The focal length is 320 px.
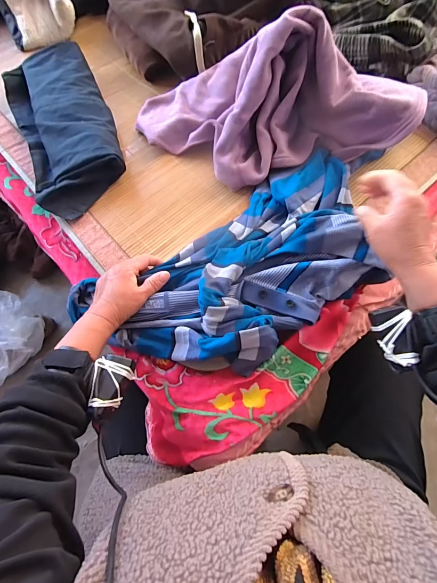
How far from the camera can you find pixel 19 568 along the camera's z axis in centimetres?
21.2

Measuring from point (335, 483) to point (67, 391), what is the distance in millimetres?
270

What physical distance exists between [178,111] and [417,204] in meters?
0.459

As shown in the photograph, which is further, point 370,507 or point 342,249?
point 342,249

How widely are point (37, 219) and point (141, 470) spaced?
0.455m

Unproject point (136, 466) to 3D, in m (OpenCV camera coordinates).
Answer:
(-0.116, 0.246, 0.456)

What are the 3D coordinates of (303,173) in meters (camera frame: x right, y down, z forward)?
(0.134, -0.186, 0.512)

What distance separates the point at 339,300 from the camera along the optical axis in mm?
452

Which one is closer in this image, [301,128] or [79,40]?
[301,128]

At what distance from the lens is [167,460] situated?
0.424 m

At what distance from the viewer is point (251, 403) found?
0.403 meters

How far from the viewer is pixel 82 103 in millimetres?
611

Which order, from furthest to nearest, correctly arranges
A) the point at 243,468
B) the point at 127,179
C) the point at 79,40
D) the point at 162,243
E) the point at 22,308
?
the point at 22,308 > the point at 79,40 > the point at 127,179 > the point at 162,243 > the point at 243,468

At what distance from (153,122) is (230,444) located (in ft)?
1.872

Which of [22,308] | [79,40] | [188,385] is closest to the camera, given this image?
[188,385]

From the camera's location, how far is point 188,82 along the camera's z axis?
24.35 inches

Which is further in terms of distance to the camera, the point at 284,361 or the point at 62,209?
the point at 62,209

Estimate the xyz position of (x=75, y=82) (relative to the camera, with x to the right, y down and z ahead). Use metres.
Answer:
(-0.287, -0.419, 0.651)

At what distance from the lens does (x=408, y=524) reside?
22.5 centimetres

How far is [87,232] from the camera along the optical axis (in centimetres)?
53.5

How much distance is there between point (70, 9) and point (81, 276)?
70.6cm

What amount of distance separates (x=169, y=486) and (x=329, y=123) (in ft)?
1.801

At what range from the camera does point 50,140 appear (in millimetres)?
581
